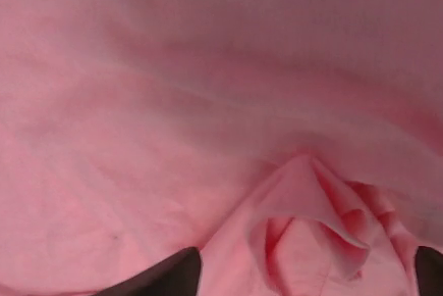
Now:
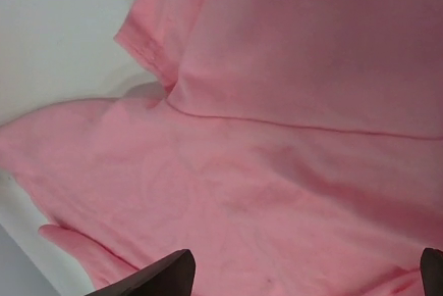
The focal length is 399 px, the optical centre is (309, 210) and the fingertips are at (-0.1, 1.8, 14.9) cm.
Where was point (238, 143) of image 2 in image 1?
[17, 19]
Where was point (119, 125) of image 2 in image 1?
out of view
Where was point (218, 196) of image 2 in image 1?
[11, 120]
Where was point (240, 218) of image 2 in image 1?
[52, 145]
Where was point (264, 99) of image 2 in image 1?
out of view
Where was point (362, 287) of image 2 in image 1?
[229, 207]
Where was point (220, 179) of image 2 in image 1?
[6, 89]
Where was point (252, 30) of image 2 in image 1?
out of view
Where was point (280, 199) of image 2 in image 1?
[100, 99]
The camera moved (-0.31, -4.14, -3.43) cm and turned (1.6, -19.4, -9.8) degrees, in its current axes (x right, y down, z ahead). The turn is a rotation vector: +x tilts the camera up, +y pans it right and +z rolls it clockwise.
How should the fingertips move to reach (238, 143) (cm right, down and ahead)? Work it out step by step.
Same point in image 1: (17, 19)
Lens distortion: small
With the camera's turn undone = (17, 19) rotated by (-1.6, 19.4, 9.8) degrees = (218, 30)
Parallax in y = 30 - 143 = -113 px
Pixels from centre = 30 - 210 = -180 px
Depth = (focal length * move down - pixels from centre * move ahead) / parallax = (399 * (-4.14) - (-180) * (-3.43)) / (-113) = (-1651.86 - 617.4) / (-113) = -2269.26 / (-113) = 20.1 cm
Right of the camera = (x - centre x) * depth / focal length = (238 - 309) * 20.1 / 399 = -3.6 cm
Down from the camera = (y - centre y) * depth / focal length = (143 - 210) * 20.1 / 399 = -3.4 cm
From the fingertips = (right, down, depth) - fingertips = (-3.6, -3.4, 20.1) - (-0.1, 1.8, 14.9) = (-3.5, -5.2, 5.2) cm
Between the fingers? no
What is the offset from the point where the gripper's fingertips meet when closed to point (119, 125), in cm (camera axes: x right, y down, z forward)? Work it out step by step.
Same point in image 1: out of view, so can't triangulate
Estimated depth ~ 27.8 cm
Right of the camera ~ -13.4 cm
Down from the camera ~ -6.0 cm
From the fingertips = (right, down, depth) - fingertips = (-13.4, -6.0, 27.8) - (-0.1, 1.8, 14.9) = (-13.3, -7.8, 12.9) cm
Between the fingers? no
